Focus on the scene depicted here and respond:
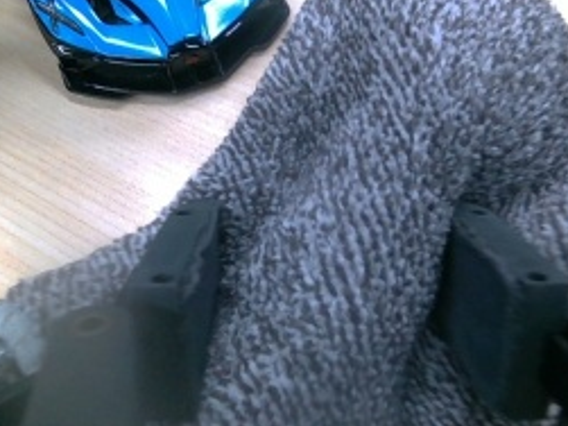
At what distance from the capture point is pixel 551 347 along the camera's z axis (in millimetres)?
68

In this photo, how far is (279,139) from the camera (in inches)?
3.72

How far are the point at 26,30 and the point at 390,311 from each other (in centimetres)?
14.0

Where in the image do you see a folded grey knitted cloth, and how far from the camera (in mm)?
(392,164), 82 mm

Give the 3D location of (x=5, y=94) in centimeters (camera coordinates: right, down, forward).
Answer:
(-8.0, -3.4, 14.0)

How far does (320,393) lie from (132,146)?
8.7 cm

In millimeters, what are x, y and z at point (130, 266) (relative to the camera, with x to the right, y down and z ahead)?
(-28, 10, 88)

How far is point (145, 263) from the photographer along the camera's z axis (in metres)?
0.074

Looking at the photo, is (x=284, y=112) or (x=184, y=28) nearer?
(x=284, y=112)

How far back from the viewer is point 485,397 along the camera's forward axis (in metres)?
0.075

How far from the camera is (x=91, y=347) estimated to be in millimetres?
59

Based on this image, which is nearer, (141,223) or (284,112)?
(284,112)

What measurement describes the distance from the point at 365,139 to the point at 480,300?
0.032 metres

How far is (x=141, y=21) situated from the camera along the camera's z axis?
12.4 centimetres

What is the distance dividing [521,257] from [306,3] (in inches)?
2.38

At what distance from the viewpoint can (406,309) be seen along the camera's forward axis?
0.078 m

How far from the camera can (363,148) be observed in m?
0.084

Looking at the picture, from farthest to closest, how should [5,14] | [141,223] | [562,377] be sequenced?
1. [5,14]
2. [141,223]
3. [562,377]
